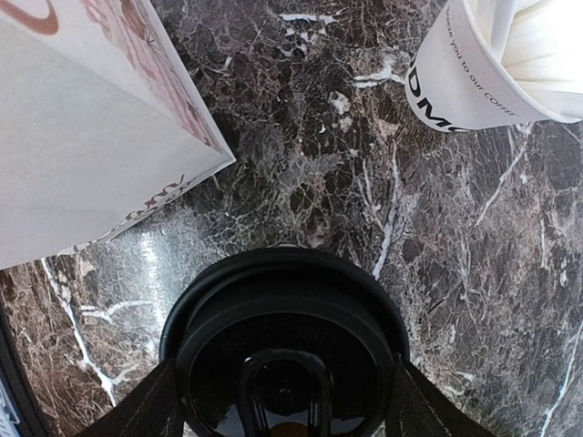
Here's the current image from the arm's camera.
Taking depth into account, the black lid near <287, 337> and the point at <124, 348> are 19.3 cm apart.
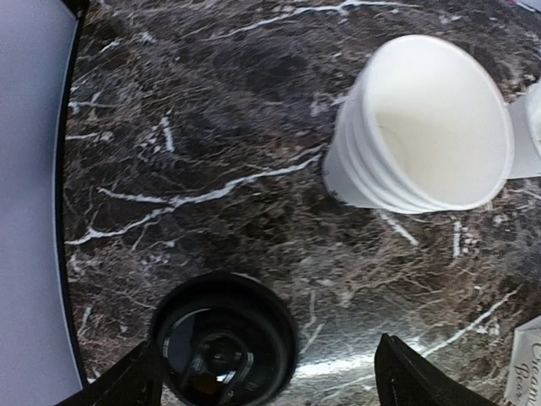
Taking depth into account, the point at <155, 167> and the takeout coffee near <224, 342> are 19.2 cm apart.
